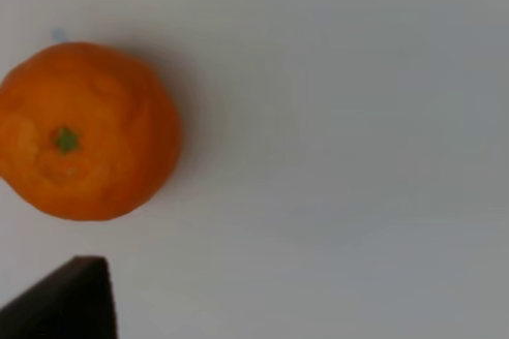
Q1. you're the gripper. is the orange at pixel (84, 131) less than 0.082 meters from your fingertips? (yes/no)
A1. no

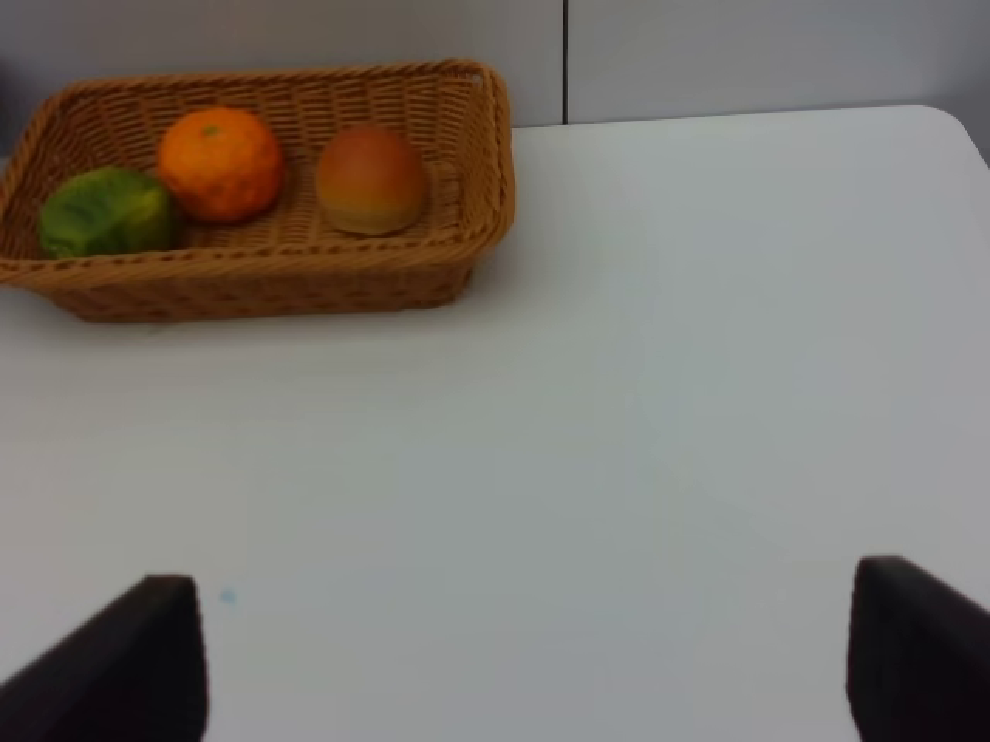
Q2. you're the gripper. is the tan basket at pixel (263, 279) less than 0.5 meters from your fingertips? (yes/no)
A2. yes

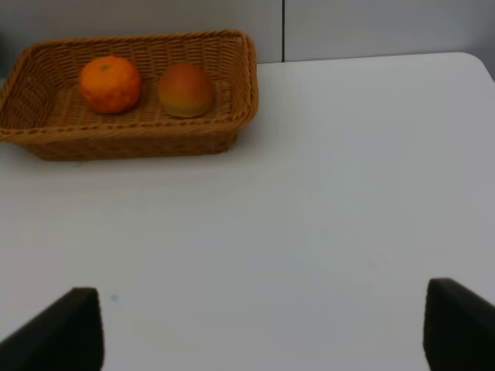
Q3. you're the gripper. is the tan basket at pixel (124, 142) less than 0.2 meters from your fingertips? (yes/no)
A3. no

